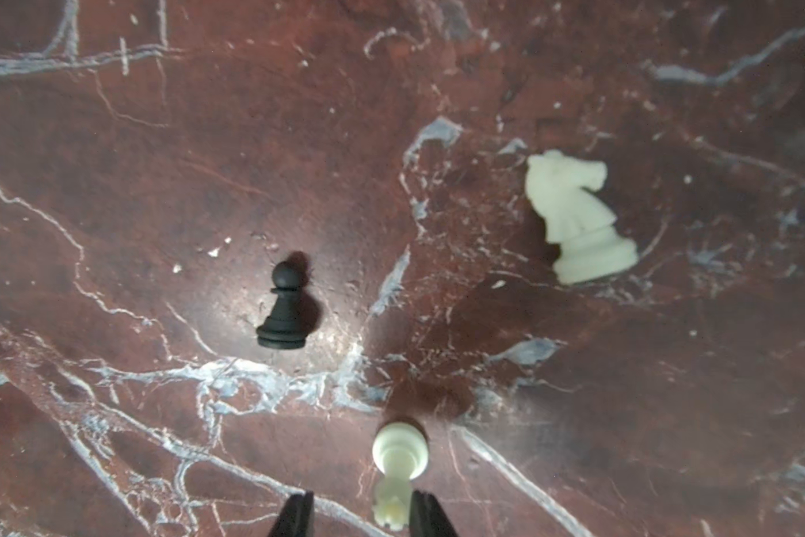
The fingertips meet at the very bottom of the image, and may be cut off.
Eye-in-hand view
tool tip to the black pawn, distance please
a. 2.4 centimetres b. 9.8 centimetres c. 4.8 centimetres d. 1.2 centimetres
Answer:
c
